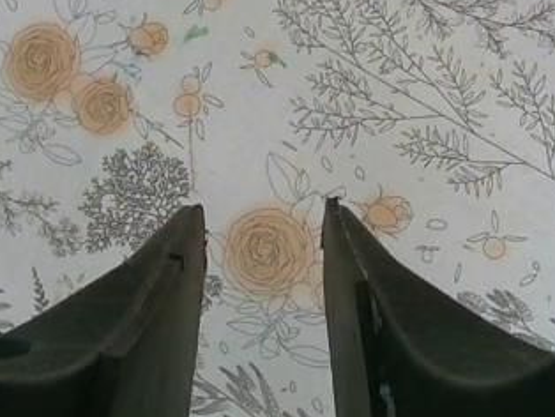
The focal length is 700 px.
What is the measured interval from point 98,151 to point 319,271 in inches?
4.69

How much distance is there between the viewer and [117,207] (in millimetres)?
328

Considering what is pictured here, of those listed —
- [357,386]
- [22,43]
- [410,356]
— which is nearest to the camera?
[410,356]

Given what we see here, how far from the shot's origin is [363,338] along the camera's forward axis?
89mm

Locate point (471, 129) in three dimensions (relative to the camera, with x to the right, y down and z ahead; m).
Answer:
(0.085, -0.035, 0.303)

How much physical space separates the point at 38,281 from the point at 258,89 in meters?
0.139

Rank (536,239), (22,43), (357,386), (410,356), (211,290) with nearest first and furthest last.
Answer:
(410,356) → (357,386) → (536,239) → (211,290) → (22,43)

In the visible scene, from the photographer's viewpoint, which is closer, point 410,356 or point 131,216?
point 410,356

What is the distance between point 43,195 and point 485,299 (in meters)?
0.208

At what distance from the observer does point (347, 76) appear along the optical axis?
31.2cm

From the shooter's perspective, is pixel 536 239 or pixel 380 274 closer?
pixel 380 274

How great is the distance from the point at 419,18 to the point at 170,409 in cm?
24.8

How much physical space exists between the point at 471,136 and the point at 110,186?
0.548ft

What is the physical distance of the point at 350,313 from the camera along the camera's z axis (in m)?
0.101

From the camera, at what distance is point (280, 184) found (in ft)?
1.035

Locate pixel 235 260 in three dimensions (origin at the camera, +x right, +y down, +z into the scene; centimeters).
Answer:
(-1.9, 2.3, 31.8)

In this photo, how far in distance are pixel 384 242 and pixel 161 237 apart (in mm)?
198

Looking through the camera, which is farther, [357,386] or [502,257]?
[502,257]

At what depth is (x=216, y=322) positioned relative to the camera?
1.043 ft

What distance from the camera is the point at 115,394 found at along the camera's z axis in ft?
0.221

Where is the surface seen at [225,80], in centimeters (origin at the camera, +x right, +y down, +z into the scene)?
(-2.4, -6.0, 32.1)

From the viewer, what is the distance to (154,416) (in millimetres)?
89

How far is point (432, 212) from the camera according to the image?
30.4cm
